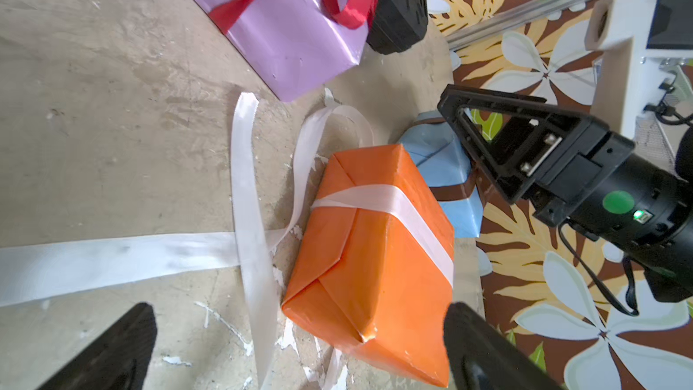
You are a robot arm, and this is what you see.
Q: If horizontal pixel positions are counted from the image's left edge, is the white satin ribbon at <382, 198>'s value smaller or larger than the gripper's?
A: Larger.
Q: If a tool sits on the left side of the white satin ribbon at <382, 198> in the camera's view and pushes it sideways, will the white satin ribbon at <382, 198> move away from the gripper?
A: Yes.
